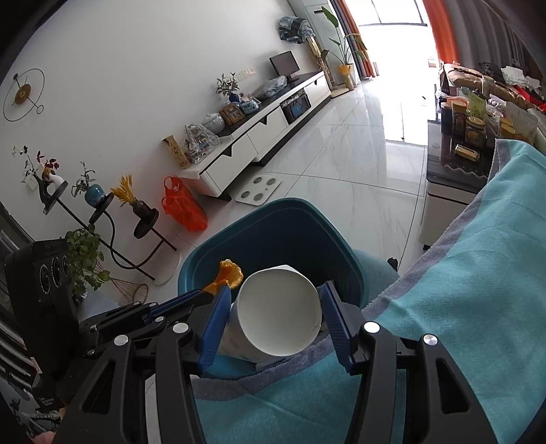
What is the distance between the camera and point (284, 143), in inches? I'd estimate 68.7 inches.
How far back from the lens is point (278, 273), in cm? 11.1 centimetres from the camera.
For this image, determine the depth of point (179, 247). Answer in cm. Roughly 142.8 centimetres.
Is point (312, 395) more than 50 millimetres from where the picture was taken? yes
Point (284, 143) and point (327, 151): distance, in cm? roughly 46.8 centimetres
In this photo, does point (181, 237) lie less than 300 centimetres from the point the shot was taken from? yes
